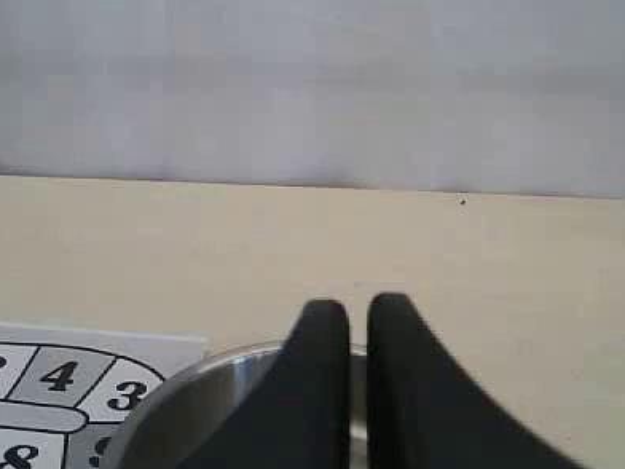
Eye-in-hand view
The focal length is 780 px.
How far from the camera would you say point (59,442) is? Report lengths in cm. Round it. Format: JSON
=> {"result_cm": 43}
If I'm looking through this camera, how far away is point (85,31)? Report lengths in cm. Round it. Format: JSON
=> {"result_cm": 64}
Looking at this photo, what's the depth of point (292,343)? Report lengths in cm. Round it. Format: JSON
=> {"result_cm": 10}
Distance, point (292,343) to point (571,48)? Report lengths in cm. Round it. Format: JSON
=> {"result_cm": 58}
